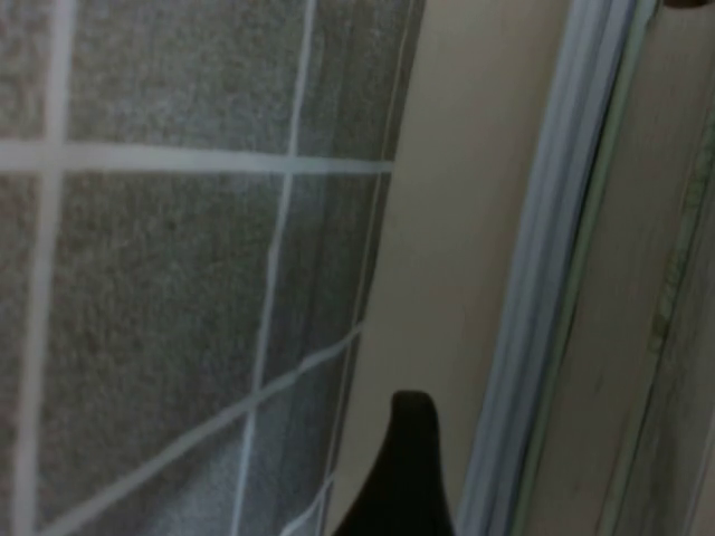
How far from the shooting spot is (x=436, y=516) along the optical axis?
2.98 inches

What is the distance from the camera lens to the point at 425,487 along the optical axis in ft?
0.267
